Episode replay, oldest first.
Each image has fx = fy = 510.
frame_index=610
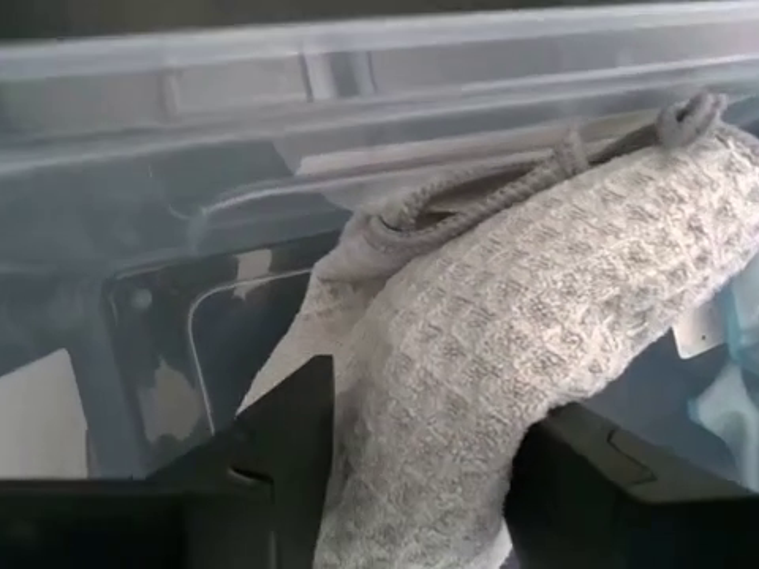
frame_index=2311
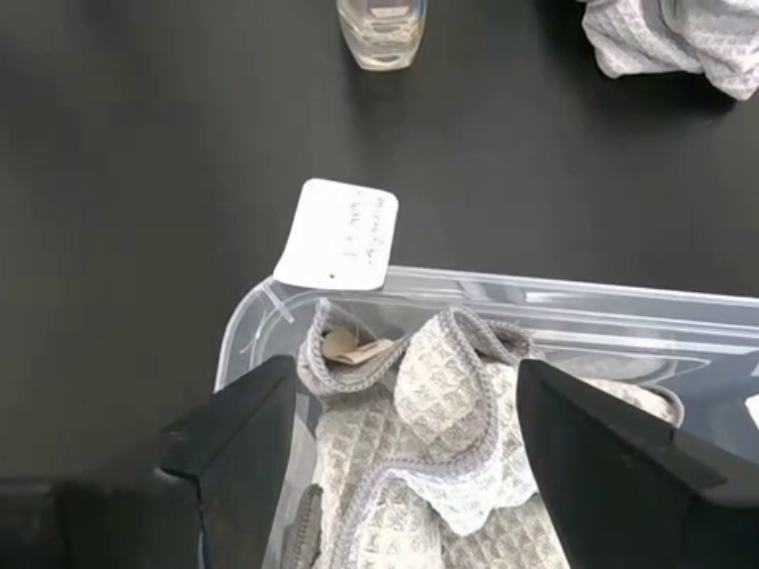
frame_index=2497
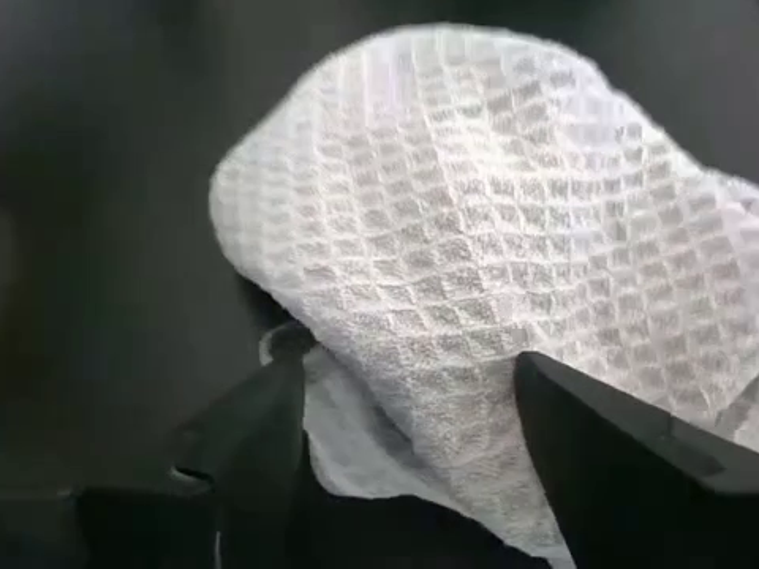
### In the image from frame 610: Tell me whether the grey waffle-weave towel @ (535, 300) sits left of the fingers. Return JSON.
{"result": false}

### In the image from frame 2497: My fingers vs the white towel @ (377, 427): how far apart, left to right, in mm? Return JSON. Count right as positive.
{"right_mm": -7}

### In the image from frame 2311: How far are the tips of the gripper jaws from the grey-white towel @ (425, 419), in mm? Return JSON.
{"result_mm": 44}

